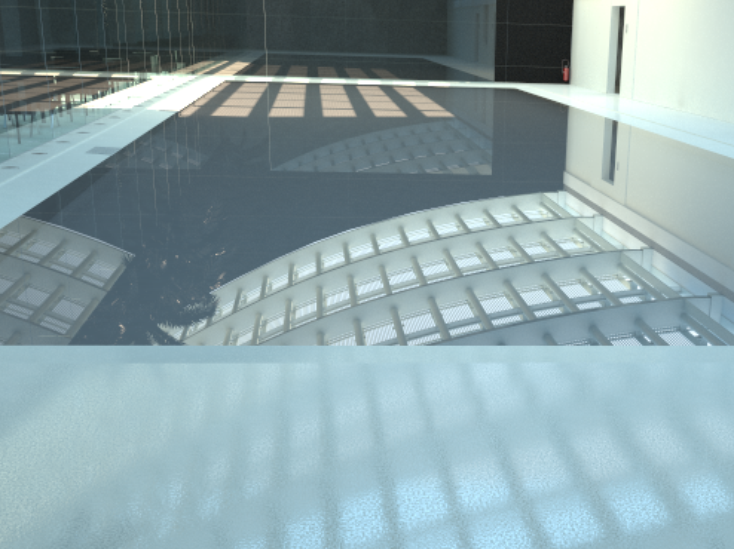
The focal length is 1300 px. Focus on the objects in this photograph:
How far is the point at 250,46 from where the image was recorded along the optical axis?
42.9 metres

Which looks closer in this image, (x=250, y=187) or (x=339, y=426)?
(x=339, y=426)

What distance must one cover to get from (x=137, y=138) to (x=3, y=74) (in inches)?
155

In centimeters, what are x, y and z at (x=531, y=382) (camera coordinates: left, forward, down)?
(-80, 643, 51)

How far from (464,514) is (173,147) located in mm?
15162

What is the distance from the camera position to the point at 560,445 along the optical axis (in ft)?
17.6

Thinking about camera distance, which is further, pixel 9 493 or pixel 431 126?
pixel 431 126

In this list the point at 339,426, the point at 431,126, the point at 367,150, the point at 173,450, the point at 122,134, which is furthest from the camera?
the point at 431,126

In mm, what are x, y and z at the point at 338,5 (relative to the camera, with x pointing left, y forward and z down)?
(756, 42838, -7875)

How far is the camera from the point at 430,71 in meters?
43.2

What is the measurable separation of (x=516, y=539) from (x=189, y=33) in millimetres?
38738

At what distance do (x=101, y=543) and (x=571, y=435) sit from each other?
215cm

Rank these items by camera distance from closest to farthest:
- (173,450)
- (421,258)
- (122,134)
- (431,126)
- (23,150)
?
(173,450)
(421,258)
(23,150)
(122,134)
(431,126)

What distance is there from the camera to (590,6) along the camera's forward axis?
4166 cm

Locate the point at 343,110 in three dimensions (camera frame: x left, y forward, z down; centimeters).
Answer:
(42, 2850, -324)

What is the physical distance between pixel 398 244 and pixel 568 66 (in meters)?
34.8

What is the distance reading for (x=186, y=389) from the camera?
20.5 feet

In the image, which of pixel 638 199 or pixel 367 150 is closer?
pixel 638 199

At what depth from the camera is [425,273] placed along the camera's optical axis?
9671 mm

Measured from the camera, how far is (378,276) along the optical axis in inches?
375

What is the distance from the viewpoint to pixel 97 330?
7.71m

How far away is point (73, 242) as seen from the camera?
10830mm

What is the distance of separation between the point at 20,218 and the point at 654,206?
20.3ft
